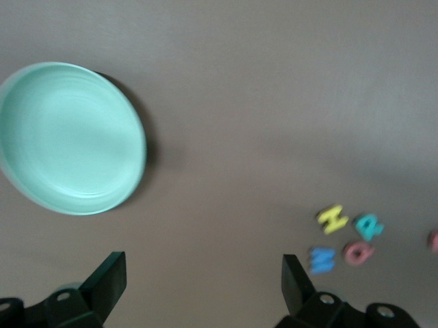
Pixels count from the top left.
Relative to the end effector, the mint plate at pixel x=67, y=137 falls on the left.
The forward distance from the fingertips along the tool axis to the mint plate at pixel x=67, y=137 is 8.0 in.
